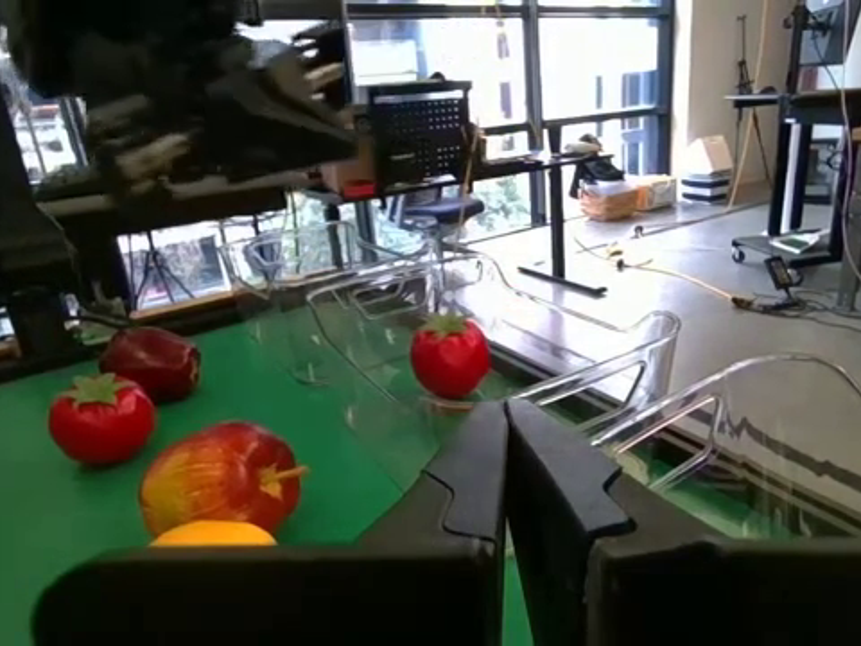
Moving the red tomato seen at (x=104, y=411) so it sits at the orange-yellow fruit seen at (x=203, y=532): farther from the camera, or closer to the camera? closer
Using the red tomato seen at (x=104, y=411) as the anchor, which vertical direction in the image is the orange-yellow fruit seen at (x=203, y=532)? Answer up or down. down
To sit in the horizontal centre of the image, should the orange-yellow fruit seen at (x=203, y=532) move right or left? right
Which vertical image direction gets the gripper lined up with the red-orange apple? down
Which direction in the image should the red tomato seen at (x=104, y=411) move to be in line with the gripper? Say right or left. right
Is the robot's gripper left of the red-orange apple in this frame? no
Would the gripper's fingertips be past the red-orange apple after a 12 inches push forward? yes
